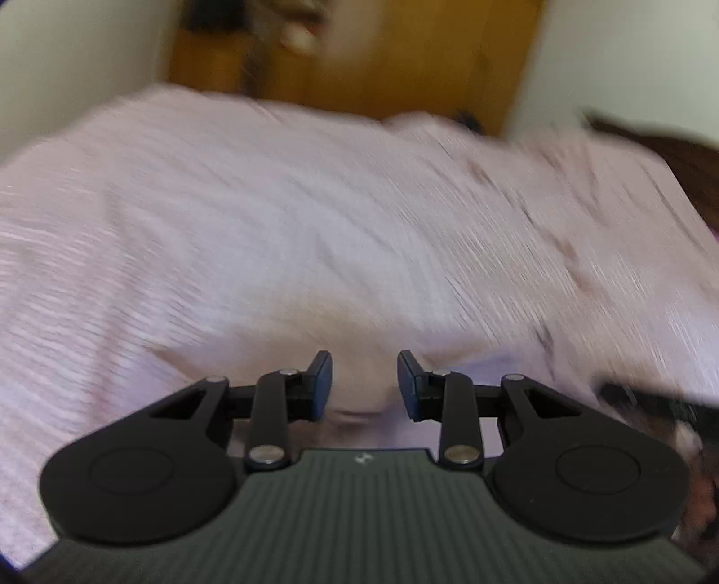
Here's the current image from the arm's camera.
Q1. Where along the depth axis is point column 437, row 90, counting from the camera (millimetres)?
A1. 2534 millimetres

Q2. From the camera, how far is point column 181, row 27 (millimetres)?
A2. 2251 millimetres

Q3. How far from the camera would you say point column 574, row 231 is (millimetres)?
A3. 645 millimetres

Q4. Let me know the depth of point column 552, row 220. Report lengths in millimetres.
A4. 677 millimetres

Q5. How far back from the lens is point column 623, row 403 (millimetres)?
A5. 189 millimetres

Q6. Looking at this photo, what's the depth of point column 150, row 257 (millimetres)?
A6. 236 millimetres

Q7. Where along the depth axis is point column 648, row 233, counting from the camera (millimetres)?
A7. 843 millimetres

